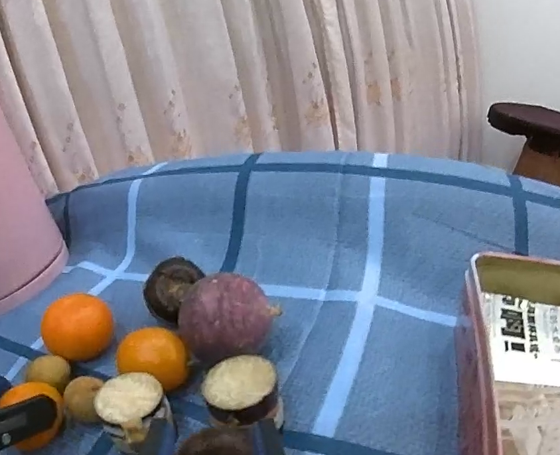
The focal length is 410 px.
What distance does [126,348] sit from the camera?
192mm

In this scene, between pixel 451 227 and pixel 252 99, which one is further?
pixel 252 99

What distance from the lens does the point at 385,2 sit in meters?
1.519

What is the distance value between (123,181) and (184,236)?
96 millimetres

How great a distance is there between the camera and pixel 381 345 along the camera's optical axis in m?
0.211

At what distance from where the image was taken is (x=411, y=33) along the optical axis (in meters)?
1.724

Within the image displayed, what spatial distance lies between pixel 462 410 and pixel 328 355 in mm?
78

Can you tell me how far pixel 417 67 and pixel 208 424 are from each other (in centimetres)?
197.2

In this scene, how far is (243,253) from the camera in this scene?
11.82 inches

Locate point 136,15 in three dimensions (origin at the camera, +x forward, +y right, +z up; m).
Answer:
(0.936, -0.340, 0.589)

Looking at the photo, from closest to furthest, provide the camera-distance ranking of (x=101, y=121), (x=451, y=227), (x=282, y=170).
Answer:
(x=451, y=227)
(x=282, y=170)
(x=101, y=121)

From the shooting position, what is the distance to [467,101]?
6.826 feet

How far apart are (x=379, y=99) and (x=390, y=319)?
1528 mm

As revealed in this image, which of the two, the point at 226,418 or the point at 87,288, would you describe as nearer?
the point at 226,418

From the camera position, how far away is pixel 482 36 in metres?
2.013

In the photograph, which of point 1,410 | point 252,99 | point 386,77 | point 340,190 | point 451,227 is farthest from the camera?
point 386,77

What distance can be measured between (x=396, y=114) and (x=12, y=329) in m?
1.722

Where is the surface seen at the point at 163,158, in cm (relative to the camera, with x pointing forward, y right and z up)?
(110.6, -31.7, 20.4)

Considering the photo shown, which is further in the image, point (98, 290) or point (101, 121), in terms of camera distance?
point (101, 121)

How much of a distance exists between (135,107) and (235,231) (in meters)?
0.797

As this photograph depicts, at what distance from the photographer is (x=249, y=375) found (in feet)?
0.542

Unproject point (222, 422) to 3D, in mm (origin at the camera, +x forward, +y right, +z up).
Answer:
(155, -23, -81)

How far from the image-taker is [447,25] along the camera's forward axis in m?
1.794
